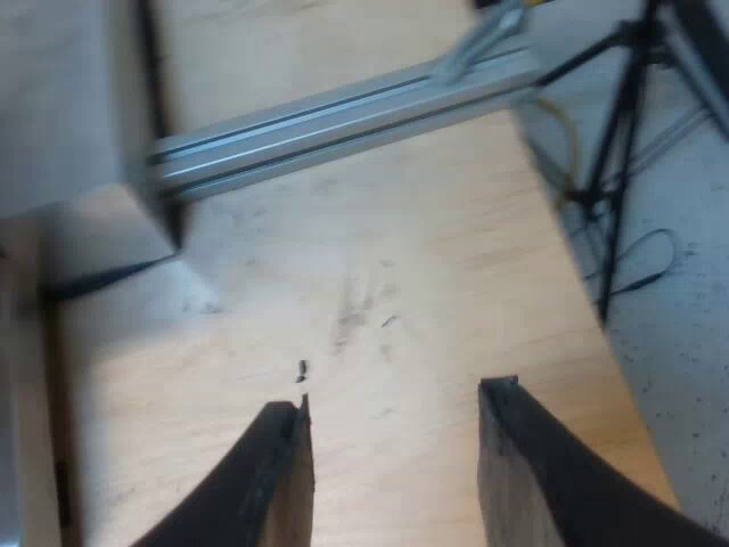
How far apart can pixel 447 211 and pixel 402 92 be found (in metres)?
0.079

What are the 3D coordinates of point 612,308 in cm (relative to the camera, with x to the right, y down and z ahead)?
(41.4, 3.9, 122.0)

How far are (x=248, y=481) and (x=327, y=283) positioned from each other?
31.8 cm

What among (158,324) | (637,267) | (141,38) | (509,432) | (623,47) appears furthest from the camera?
(637,267)

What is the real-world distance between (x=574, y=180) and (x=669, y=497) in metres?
1.069

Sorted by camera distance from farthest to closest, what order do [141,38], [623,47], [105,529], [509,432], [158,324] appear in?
[623,47] > [141,38] > [158,324] > [105,529] > [509,432]

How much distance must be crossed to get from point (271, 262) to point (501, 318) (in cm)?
14.1

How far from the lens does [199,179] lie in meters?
0.429

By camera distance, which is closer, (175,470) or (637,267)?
(175,470)

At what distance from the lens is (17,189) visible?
363mm

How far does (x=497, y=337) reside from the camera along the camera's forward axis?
1.258 feet

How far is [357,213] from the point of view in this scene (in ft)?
1.405

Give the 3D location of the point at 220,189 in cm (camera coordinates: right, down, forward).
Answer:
(-9.8, -6.1, 44.1)

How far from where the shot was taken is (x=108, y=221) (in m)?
0.381

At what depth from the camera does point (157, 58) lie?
50.6 cm

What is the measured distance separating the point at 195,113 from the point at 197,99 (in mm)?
12

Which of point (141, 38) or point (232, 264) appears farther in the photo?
point (141, 38)

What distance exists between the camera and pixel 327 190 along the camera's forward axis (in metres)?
0.438

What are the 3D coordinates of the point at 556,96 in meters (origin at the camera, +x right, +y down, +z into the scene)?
(0.369, -0.386, 1.424)

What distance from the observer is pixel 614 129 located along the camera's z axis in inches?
39.49

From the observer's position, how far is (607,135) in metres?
1.030

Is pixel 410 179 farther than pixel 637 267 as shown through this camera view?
No

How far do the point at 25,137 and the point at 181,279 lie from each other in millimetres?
113
